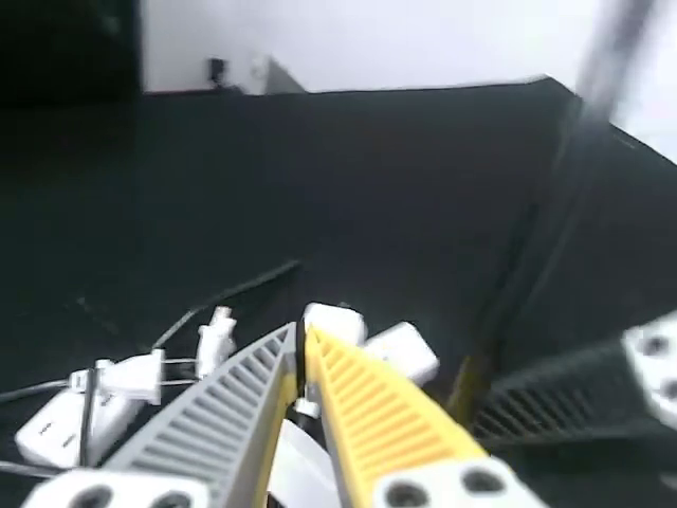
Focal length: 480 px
For point x=307, y=113 versus point x=294, y=437, the deeper object is point x=307, y=113.
Of point x=399, y=312 and point x=670, y=260, the more remote from the camera is point x=670, y=260.
Measured from the camera, point x=659, y=220 sits behind point x=61, y=271 by 192 millimetres.
Measured from the camera, point x=302, y=180 is 418 millimetres away.
